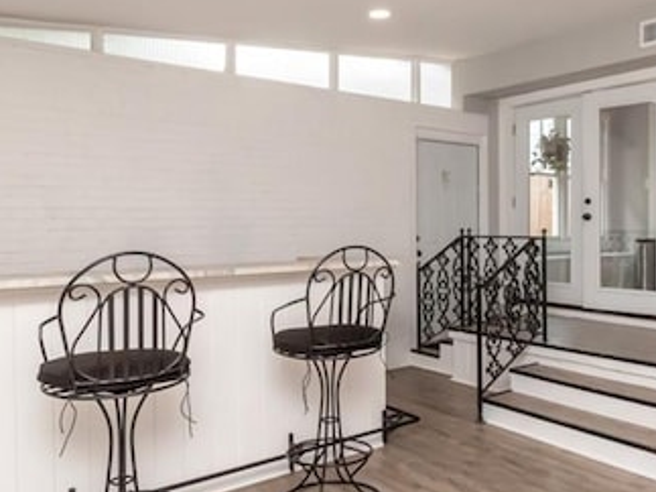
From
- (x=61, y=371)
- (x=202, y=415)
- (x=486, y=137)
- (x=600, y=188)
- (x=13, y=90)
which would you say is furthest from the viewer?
(x=486, y=137)

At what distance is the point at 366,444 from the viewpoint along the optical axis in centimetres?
398

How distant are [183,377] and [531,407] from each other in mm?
2311

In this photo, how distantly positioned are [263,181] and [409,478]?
274 centimetres

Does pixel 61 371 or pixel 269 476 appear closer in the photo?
pixel 61 371

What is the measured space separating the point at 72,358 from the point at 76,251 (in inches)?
91.6

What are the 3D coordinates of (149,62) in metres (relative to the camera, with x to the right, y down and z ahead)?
(-1.24, -1.32, 4.98)

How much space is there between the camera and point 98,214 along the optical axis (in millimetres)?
4841

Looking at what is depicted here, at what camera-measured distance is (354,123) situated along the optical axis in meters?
5.81

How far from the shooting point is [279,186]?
18.1 feet

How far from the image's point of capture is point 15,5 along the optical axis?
14.7 feet

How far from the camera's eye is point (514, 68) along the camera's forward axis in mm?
5605

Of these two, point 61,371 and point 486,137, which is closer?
point 61,371

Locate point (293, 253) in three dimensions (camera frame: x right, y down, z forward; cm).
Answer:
(-25, 5, 562)

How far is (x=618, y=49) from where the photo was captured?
15.2 ft

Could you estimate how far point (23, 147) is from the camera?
4602 millimetres

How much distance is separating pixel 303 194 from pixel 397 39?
1490mm

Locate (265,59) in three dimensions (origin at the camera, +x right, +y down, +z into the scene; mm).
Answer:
(-498, -1544, 5607)

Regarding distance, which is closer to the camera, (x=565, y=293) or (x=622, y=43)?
(x=622, y=43)

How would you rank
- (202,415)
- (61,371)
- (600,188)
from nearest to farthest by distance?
(61,371), (202,415), (600,188)

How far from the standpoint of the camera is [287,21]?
4838 mm

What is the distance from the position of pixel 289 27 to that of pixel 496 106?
242cm

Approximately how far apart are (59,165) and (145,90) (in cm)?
76
